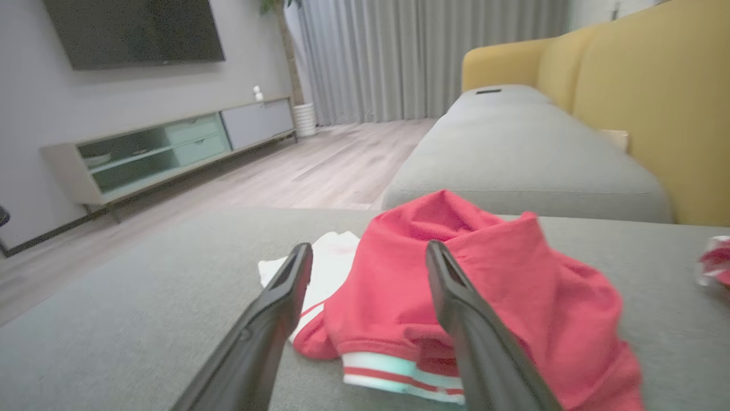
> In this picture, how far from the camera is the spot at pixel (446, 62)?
~323.6 centimeters
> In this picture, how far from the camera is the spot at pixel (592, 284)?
~20.2 centimeters
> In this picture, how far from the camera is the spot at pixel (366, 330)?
~15.5 centimeters
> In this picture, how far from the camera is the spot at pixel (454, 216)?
~24.9 centimeters
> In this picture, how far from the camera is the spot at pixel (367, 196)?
~150.5 centimeters
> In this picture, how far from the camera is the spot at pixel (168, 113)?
~221.2 centimeters
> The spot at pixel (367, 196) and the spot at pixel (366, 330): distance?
~136.9 centimeters
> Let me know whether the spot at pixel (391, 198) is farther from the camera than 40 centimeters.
yep
